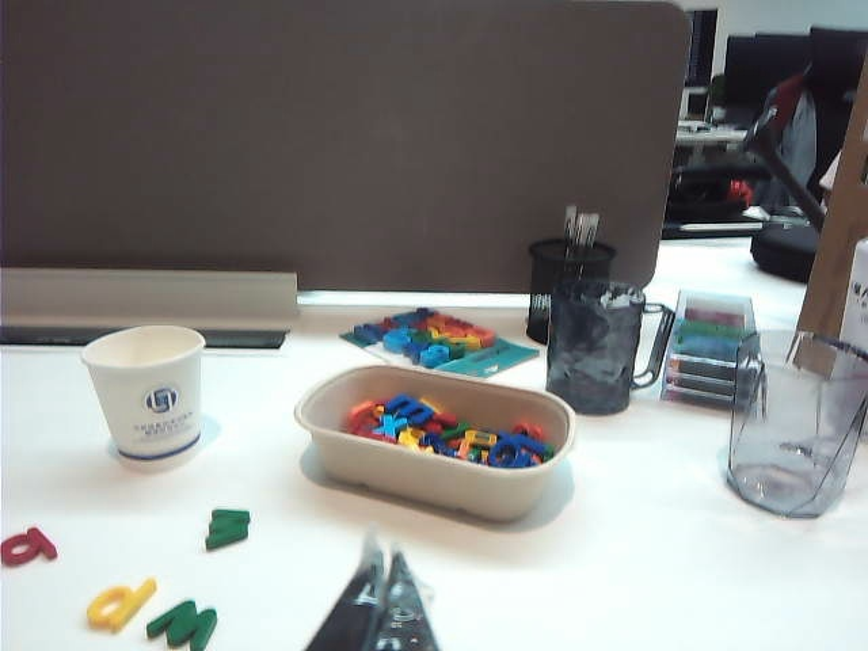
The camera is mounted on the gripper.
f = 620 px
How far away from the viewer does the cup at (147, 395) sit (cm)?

It's 40cm away.

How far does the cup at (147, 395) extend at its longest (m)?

Probably 0.10m.

